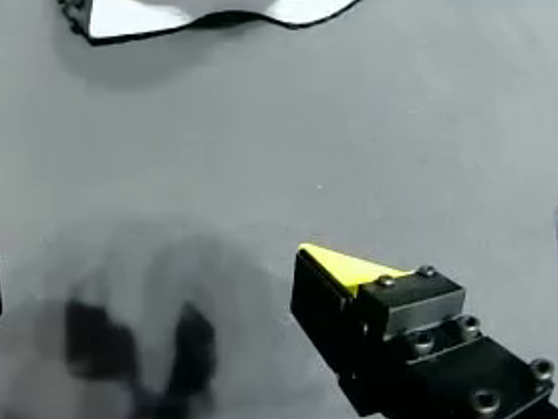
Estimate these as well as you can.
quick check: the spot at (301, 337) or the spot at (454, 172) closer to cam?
The spot at (301, 337).
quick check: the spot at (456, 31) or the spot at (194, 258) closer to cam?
The spot at (194, 258).
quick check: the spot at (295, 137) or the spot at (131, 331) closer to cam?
The spot at (131, 331).
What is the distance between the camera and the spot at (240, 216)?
Roughly 25.8 centimeters.
